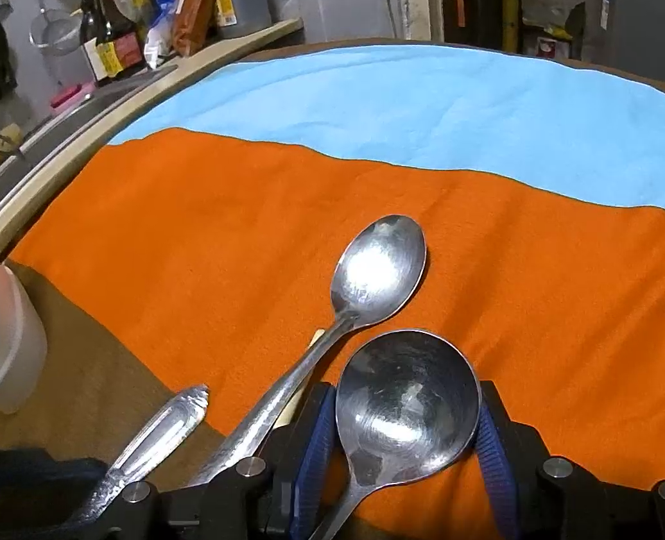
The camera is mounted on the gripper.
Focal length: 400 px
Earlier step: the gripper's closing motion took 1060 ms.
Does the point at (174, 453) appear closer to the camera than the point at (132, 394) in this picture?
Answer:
Yes.
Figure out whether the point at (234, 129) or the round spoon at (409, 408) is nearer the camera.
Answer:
The round spoon at (409, 408).
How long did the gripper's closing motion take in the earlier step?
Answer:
The closing motion took 1060 ms.
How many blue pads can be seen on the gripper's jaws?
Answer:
Two
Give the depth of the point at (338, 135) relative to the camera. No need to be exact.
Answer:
24 cm.
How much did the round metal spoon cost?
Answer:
Can't tell from the photo
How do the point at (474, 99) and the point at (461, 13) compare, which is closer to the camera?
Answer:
The point at (474, 99).
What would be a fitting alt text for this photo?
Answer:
A black gripper near metal utensils on an orange and light blue cloth beside a sink.
